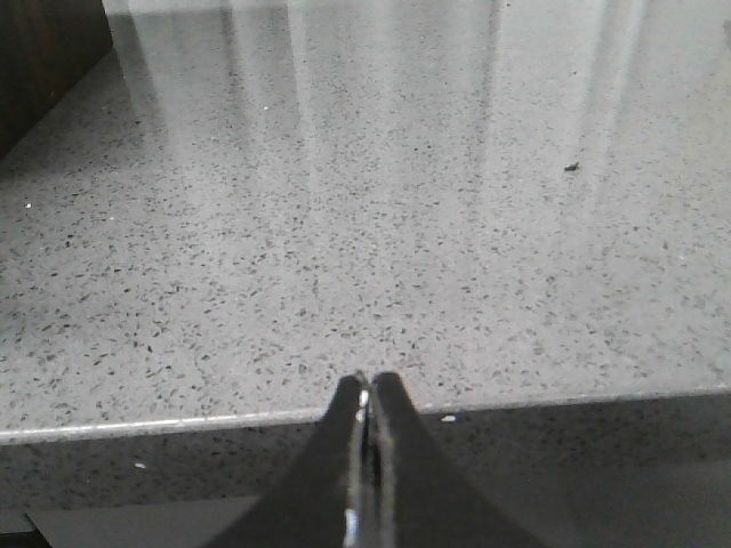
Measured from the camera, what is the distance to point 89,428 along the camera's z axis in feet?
0.53

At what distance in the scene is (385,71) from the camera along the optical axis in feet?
1.30

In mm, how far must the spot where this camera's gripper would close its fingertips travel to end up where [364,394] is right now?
17

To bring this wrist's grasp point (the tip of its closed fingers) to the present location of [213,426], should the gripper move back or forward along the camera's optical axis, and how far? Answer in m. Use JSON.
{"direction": "forward", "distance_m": 0.045}

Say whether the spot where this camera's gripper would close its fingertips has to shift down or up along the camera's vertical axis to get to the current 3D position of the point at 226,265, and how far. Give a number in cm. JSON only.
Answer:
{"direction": "up", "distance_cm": 3.1}

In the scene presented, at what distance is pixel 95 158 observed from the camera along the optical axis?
0.30m

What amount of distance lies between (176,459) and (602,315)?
0.479 ft

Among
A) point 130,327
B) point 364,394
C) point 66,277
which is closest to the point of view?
point 364,394

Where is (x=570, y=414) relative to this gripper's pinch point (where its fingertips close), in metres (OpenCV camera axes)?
(0.059, 0.014, 0.051)

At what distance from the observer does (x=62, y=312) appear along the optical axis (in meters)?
0.20

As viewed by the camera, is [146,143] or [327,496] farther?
[146,143]

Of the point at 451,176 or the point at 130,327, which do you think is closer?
the point at 130,327

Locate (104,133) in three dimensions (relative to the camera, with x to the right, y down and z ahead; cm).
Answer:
(-15.1, -7.4, 32.2)

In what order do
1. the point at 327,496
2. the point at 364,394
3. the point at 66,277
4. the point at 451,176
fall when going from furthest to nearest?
the point at 451,176
the point at 66,277
the point at 364,394
the point at 327,496

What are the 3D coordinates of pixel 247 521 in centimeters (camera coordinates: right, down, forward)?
(-1.4, 3.1, 6.7)

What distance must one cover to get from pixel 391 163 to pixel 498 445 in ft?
0.52

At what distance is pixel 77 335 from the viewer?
19.2 centimetres

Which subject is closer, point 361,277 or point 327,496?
point 327,496

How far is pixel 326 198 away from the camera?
26.0 cm

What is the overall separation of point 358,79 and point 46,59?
194 millimetres

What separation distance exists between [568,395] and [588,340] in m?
0.03

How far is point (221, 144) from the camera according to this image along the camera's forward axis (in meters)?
0.30

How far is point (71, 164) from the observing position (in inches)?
11.45

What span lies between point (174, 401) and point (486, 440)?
0.10m

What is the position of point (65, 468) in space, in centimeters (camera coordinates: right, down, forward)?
(-9.0, 6.1, 16.8)

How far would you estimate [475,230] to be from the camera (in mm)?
236

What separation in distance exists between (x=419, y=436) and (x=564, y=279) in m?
0.14
